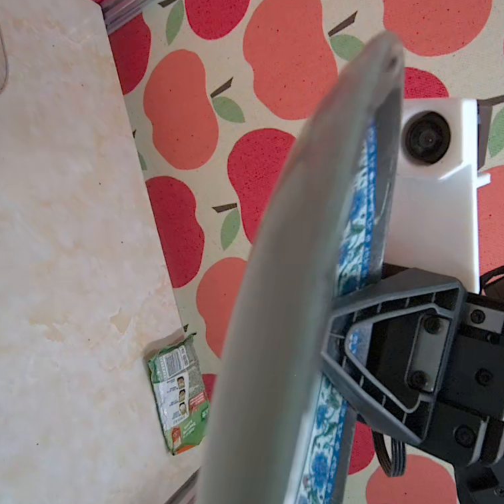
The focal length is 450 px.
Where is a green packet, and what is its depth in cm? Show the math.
Pixel: (183, 403)
Edges: (169, 347), (192, 447)
Size in pixels = sqrt((192 - 169)**2 + (447 - 347)**2) = 103 px
Physical size ~ 14.3 cm
Distance from the camera = focal length * physical size / size in pixels = 450 * 14.3 / 103 = 62.5 cm
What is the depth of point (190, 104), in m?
0.758
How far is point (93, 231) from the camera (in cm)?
59.0
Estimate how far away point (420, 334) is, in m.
0.183
